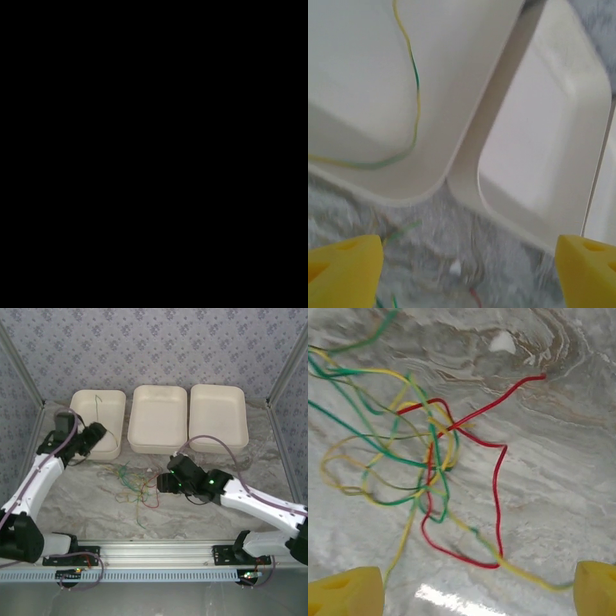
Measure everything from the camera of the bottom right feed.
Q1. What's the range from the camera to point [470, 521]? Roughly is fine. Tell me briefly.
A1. Close to 258 millimeters.

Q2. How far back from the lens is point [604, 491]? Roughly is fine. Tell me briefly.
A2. Looks like 223 millimeters.

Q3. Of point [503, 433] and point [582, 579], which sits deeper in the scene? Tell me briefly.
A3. Point [503, 433] is the farther one.

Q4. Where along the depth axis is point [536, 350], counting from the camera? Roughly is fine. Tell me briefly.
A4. Approximately 249 millimeters.

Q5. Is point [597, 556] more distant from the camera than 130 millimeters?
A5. yes

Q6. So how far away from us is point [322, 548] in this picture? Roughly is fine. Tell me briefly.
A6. I'd estimate 310 millimeters.

